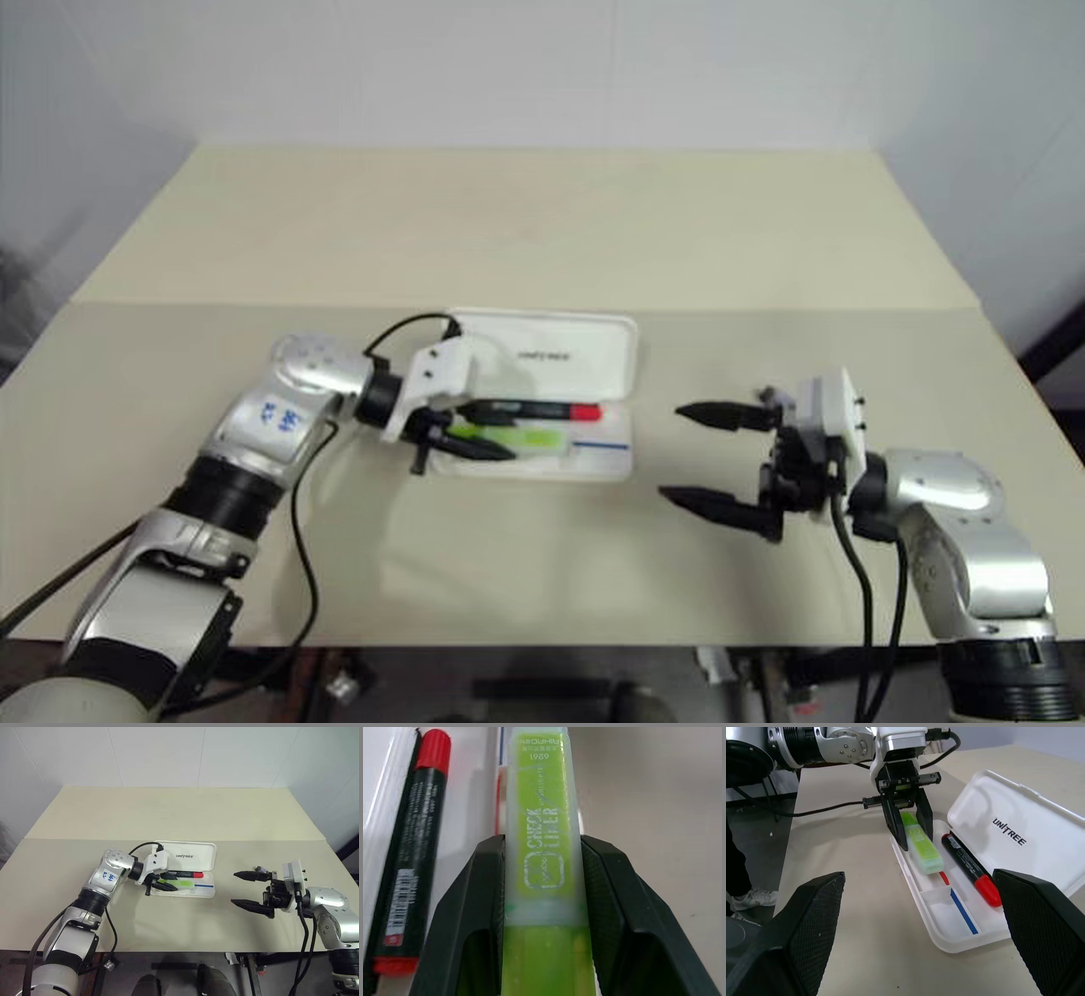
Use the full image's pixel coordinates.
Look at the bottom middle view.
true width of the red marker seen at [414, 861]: 1.6 cm
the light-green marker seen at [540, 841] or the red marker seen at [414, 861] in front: the light-green marker
